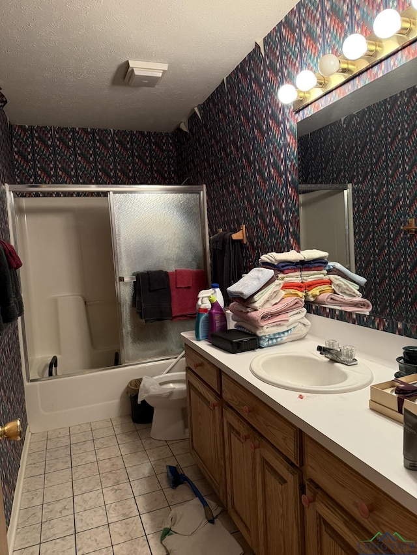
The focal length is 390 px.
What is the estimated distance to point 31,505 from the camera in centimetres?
201

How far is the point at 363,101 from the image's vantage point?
1.51 meters

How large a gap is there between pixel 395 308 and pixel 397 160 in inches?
21.0

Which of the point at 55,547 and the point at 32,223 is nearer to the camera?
the point at 55,547

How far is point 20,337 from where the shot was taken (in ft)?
8.87

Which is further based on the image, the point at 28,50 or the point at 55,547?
the point at 28,50

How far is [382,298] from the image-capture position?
4.83 feet

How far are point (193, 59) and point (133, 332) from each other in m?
1.94

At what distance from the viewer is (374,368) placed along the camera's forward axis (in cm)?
141

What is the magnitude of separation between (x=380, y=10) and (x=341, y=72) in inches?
9.4

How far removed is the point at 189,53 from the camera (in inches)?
89.2

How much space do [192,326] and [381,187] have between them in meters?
2.04

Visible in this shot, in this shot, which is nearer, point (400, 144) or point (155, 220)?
point (400, 144)

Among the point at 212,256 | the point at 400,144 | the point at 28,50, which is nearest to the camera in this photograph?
the point at 400,144

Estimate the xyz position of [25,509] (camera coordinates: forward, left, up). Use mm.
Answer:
(1976, 937, -1193)

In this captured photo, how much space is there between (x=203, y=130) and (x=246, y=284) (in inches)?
69.2

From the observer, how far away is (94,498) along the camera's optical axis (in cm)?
203

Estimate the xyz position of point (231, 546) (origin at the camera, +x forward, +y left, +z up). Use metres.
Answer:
(1.62, -0.10, -1.13)

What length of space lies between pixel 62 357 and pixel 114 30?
273 centimetres

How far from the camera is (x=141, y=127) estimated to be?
3.55 m

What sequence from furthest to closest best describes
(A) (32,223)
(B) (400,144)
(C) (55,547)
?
(A) (32,223) → (C) (55,547) → (B) (400,144)

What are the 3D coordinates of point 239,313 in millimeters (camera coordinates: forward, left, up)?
(1870, -150, -174)

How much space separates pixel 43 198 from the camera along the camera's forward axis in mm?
3555
